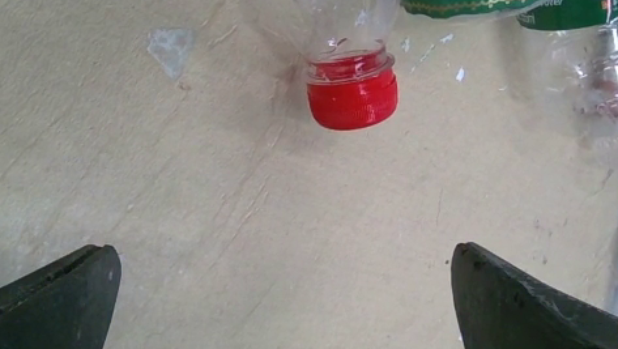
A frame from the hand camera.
The photo places the surface at (x=383, y=54) at a depth of 19.5 cm.
The photo places the surface at (x=337, y=73) at a depth of 18.8 cm.
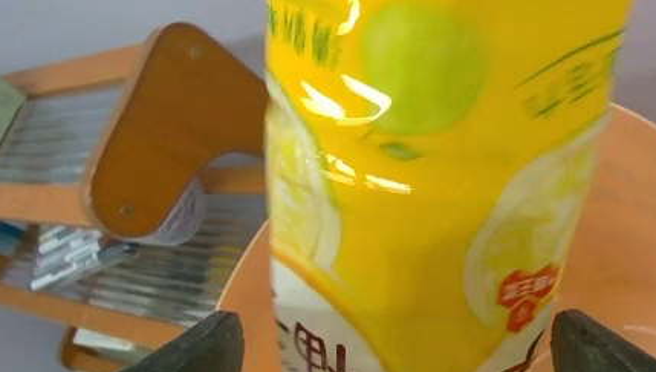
The photo places the surface at (x=152, y=150) at a depth of 32.1 cm.
The photo places the surface at (x=300, y=362) at a depth of 13.7 cm.
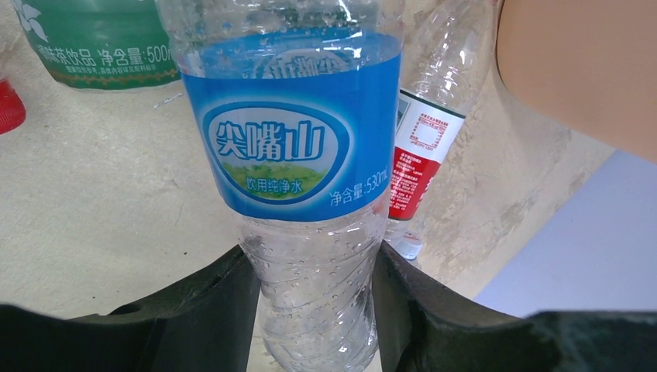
The photo places the surface at (x=409, y=287) at a depth of 8.7 cm.
The photo places the surface at (x=49, y=131) at a depth of 17.2 cm.
